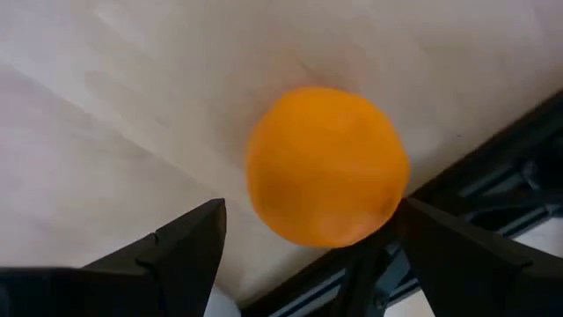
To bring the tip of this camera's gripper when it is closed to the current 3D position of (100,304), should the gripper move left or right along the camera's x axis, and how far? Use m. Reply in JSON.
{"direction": "left", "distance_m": 0.039}

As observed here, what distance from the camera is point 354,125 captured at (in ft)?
0.339

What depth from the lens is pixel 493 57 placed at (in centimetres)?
14.0

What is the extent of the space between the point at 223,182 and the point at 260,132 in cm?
7.4

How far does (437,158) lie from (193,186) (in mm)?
154

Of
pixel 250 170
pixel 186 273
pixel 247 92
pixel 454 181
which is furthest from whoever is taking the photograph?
pixel 454 181

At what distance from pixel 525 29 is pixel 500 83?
0.026 metres

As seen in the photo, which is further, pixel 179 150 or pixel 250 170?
pixel 179 150

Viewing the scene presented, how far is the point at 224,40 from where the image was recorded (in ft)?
0.438

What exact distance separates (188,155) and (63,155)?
7.4cm

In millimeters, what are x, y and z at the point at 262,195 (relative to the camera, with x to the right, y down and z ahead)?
(-8, 14, 110)

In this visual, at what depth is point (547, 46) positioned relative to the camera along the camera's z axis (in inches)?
5.42

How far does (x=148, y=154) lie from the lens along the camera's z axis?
0.548 ft

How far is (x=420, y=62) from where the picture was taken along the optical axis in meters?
0.141

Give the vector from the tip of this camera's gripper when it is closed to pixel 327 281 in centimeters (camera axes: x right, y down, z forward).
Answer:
(2.1, 6.9, 9.6)

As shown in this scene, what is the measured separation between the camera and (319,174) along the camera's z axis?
0.098m

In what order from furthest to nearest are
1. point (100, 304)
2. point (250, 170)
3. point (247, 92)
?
1. point (247, 92)
2. point (250, 170)
3. point (100, 304)

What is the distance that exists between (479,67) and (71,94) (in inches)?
8.30

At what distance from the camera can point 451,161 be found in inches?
6.85

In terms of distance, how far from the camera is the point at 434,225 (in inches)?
3.23

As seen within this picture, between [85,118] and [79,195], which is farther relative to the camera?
[79,195]

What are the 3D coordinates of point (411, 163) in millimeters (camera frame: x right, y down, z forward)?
(79, 2, 175)

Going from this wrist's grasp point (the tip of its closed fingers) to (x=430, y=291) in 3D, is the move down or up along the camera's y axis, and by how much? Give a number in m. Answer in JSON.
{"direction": "down", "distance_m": 0.021}

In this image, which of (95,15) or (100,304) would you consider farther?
(95,15)

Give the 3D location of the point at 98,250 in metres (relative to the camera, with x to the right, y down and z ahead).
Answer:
(-0.140, 0.068, 0.213)

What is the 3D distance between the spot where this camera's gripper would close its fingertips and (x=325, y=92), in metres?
0.048

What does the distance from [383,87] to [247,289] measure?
195mm
